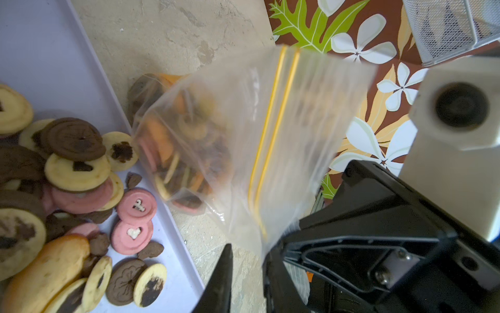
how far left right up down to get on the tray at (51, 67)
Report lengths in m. left by 0.144, up by 0.083
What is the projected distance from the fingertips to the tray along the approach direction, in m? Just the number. 0.078
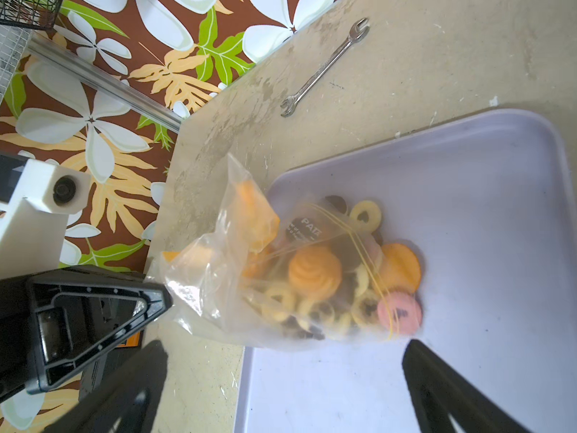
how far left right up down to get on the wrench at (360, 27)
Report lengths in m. right by 0.094, up by 0.149
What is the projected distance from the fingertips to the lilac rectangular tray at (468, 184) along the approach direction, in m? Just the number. 0.112
